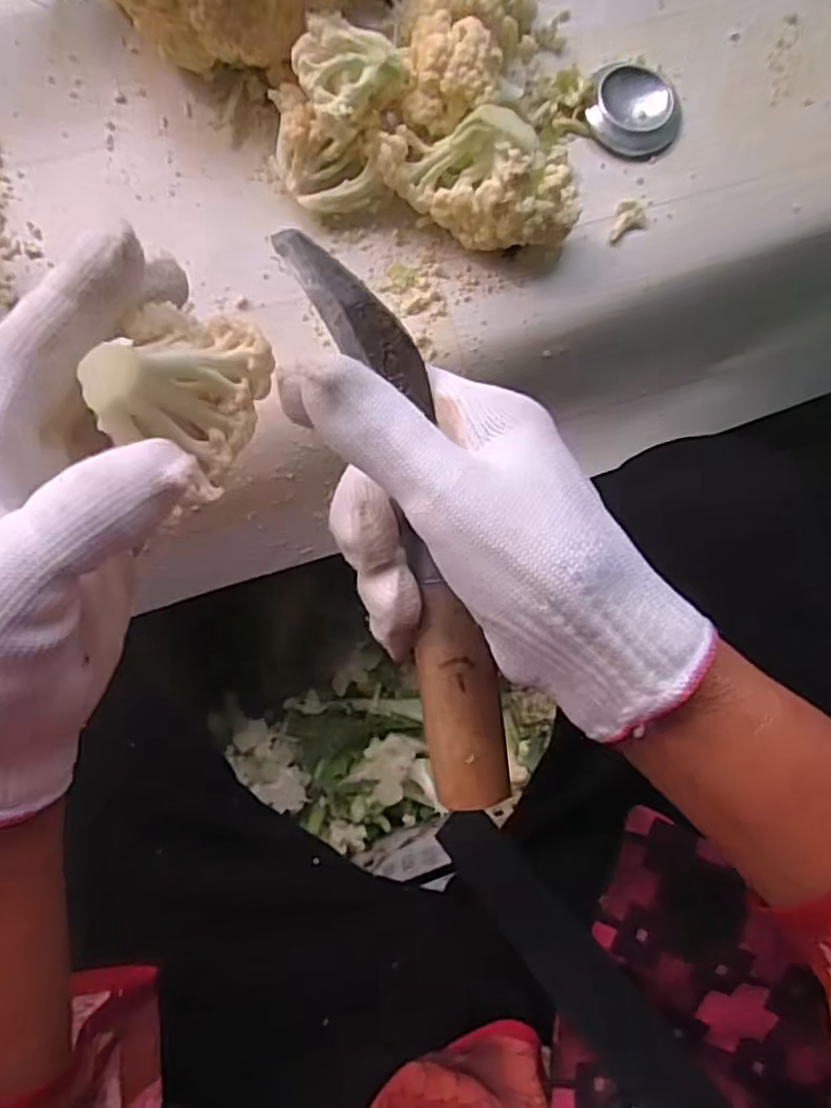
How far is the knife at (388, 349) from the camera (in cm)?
24.2
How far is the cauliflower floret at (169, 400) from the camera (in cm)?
22.1
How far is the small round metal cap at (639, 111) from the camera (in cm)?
44.3
